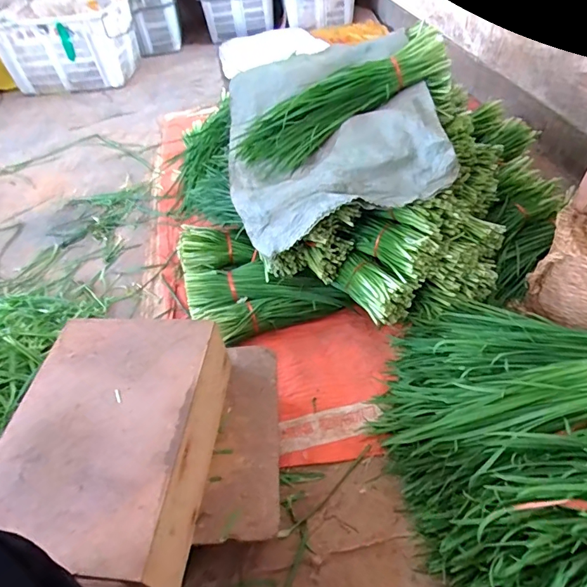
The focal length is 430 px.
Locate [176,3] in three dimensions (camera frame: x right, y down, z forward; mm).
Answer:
(-645, -1599, 2386)

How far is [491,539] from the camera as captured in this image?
0.636m

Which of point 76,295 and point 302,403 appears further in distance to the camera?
point 76,295

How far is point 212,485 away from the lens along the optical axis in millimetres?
653

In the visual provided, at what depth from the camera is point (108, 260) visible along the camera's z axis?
4.140 ft

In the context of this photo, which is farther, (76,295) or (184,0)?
(184,0)

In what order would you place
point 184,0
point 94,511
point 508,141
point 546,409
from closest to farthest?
point 94,511 → point 546,409 → point 508,141 → point 184,0

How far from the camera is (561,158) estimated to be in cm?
133.0

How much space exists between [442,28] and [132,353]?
194.3 cm

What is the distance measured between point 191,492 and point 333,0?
2.622 metres

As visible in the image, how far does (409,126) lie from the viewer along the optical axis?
88.7 cm

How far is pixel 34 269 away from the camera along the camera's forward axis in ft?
4.137

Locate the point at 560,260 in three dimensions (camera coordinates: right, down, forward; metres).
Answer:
(0.535, -0.067, 0.867)

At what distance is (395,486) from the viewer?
0.753 m

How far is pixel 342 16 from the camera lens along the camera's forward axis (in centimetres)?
244.8

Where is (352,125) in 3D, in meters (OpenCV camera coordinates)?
(0.132, -0.375, 0.967)

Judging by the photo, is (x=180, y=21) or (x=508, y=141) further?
(x=180, y=21)

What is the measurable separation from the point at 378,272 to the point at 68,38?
2.062 m

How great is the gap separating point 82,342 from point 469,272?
30.16 inches

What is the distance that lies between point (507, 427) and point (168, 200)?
1.171m

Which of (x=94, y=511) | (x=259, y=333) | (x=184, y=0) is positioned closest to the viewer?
(x=94, y=511)

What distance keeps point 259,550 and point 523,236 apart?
2.969 feet

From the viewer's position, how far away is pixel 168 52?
244.0 centimetres
